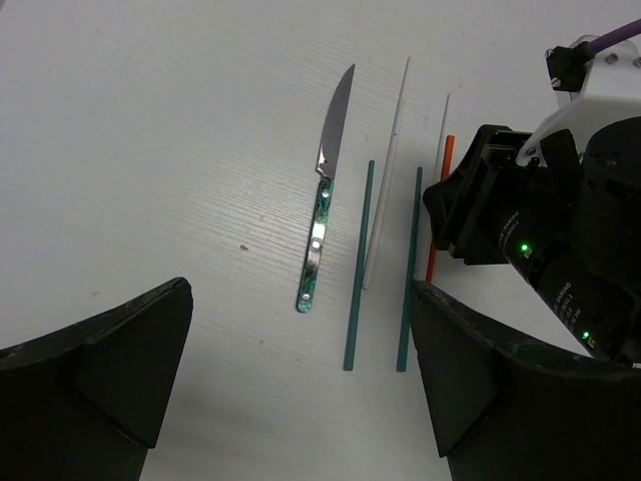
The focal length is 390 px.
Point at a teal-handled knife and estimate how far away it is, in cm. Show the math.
Location: (337, 112)
Endpoints: (301, 312), (341, 78)
Size in the image = √((341 − 301)² + (312 − 78)²) = 237 px
Real size ≈ 21.9 cm
Distance from the camera = focal length × real size / size in the image = 390 × 21.9 / 237 = 36.0 cm
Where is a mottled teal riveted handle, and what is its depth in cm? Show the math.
Location: (326, 185)
Endpoints: (302, 312), (328, 178)
Size in the image = √((328 − 302)² + (312 − 178)²) = 136 px
Real size ≈ 11.9 cm
Distance from the camera = focal length × real size / size in the image = 390 × 11.9 / 136 = 34.1 cm
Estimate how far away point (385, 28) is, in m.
0.384
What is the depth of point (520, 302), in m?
0.377
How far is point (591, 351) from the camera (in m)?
0.194
